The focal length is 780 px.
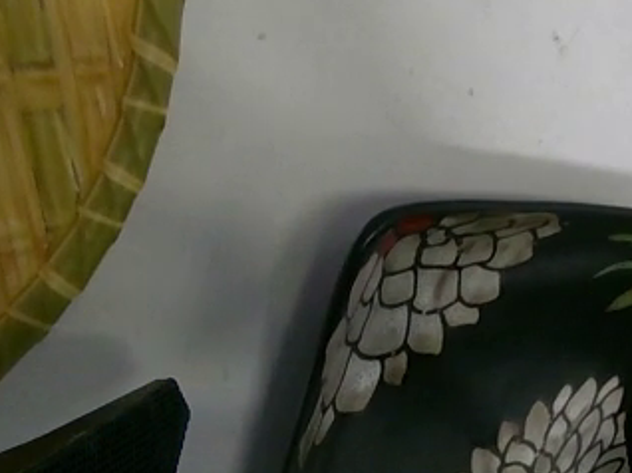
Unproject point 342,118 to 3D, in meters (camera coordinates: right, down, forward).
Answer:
(0.007, -0.028, 0.191)

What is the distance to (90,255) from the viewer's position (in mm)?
146

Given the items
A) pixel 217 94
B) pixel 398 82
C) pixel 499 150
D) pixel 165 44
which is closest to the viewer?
pixel 165 44

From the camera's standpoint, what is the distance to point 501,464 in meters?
0.263

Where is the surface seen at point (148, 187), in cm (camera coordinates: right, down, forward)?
(-3.5, -1.0, 17.1)

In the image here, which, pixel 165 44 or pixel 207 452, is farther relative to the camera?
pixel 207 452

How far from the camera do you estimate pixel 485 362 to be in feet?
0.782

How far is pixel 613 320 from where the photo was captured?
259 millimetres

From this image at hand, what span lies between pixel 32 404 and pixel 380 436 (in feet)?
0.314

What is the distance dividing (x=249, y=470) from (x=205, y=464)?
1.4cm

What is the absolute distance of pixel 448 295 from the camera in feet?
0.703

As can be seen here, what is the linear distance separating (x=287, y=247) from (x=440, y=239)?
0.040 meters

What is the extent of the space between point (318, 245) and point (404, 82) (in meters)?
0.046

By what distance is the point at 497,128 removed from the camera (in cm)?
21.9

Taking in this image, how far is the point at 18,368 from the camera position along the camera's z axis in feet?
0.558

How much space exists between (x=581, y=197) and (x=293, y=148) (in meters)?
0.112

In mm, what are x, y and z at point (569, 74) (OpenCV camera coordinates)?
(75, -48, 227)

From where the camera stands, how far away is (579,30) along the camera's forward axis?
0.731 feet

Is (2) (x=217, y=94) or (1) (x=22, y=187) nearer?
(1) (x=22, y=187)

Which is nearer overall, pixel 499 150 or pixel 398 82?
pixel 398 82

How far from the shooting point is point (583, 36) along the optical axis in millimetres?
225

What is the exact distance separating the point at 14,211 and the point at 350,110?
0.265 feet

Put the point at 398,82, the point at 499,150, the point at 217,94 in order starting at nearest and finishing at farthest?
the point at 217,94
the point at 398,82
the point at 499,150
